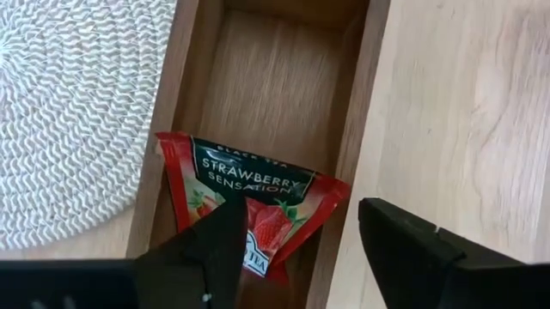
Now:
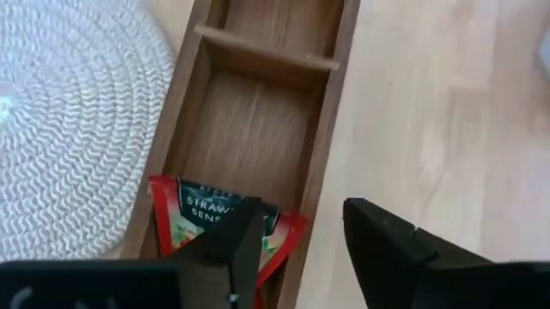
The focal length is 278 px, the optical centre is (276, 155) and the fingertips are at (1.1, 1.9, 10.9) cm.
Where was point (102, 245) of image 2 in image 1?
[119, 201]
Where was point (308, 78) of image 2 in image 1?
[339, 11]
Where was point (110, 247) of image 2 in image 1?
[128, 203]
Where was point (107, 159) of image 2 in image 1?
[116, 108]
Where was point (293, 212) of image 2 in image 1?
[327, 175]
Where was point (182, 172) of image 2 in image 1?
[196, 130]
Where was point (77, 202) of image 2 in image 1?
[89, 156]
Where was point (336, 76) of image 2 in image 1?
[378, 5]
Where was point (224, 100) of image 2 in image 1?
[239, 46]
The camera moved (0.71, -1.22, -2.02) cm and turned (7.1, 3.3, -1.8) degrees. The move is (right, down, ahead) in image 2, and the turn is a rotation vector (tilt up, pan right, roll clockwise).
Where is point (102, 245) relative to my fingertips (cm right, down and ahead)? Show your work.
In image 1: (119, 201)
Lens distortion: small
With the camera's turn undone = (119, 201) rotated by (-7.1, -3.3, 1.8) degrees = (90, 234)
Disparity in x = 90 − 102 = -12 px
Pixels from centre = 90 − 276 = -186 px
Depth = (focal length × move right − pixels from centre × move ahead) ÷ disparity = (278 × 0.71 − (-186) × (-2.02)) ÷ (-12) = (197.38 − 375.72) ÷ (-12) = -178.34 ÷ (-12) = 14.9 cm
Right of the camera = (x − centre x) × depth ÷ focal length = (102 − 276) × 14.9 ÷ 278 = -9.3 cm
Down from the camera = (y − centre y) × depth ÷ focal length = (245 − 155) × 14.9 ÷ 278 = 4.8 cm
From the fingertips = (right, down, depth) − fingertips = (-9.3, 4.8, 14.9) − (1.1, 1.9, 10.9) = (-10.4, 2.9, 4.0) cm
Between the fingers? no
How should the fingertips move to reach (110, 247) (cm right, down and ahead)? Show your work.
In image 1: (128, 203)
Lens distortion: small
With the camera's turn undone = (128, 203) rotated by (-7.1, -3.3, 1.8) degrees = (100, 236)
Disparity in y = 236 − 247 = -11 px
Pixels from centre = 236 − 155 = 81 px
Depth = (focal length × move down − pixels from centre × move ahead) ÷ disparity = (278 × (-1.22) − 81 × (-2.02)) ÷ (-11) = (-339.16 − (-163.62)) ÷ (-11) = -175.54 ÷ (-11) = 16.0 cm
Right of the camera = (x − centre x) × depth ÷ focal length = (110 − 276) × 16.0 ÷ 278 = -9.6 cm
Down from the camera = (y − centre y) × depth ÷ focal length = (247 − 155) × 16.0 ÷ 278 = 5.3 cm
From the fingertips = (right, down, depth) − fingertips = (-9.6, 5.3, 16.0) − (1.1, 1.9, 10.9) = (-10.7, 3.4, 5.1) cm
Between the fingers? no
